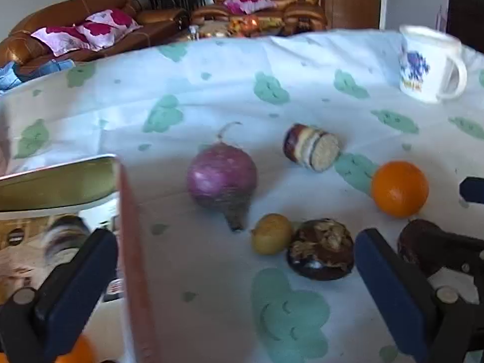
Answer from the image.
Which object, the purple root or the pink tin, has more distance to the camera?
The purple root
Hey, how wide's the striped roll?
3.5cm
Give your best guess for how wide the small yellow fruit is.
2.6cm
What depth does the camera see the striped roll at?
25.0cm
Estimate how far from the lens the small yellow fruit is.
18.1cm
